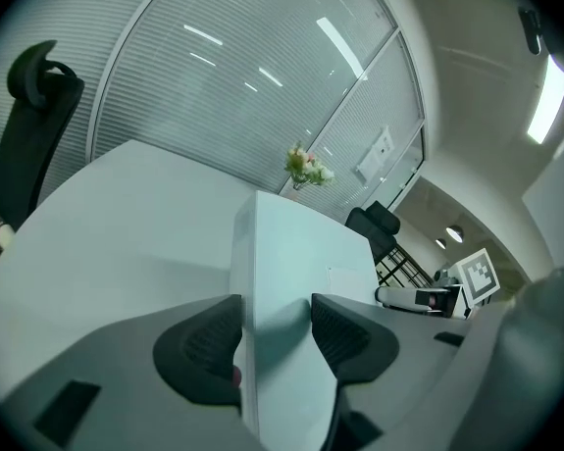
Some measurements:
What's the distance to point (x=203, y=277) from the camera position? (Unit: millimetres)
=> Estimated at 245 millimetres.
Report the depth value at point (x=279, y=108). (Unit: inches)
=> About 26.1 inches from the camera.
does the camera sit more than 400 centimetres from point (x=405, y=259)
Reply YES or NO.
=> NO
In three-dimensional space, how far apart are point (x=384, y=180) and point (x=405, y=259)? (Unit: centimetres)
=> Roughly 147.5 centimetres in a straight line.
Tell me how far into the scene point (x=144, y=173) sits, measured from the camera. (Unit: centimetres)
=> Roughly 35.0 centimetres from the viewpoint.
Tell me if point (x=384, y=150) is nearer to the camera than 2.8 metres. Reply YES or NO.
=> YES
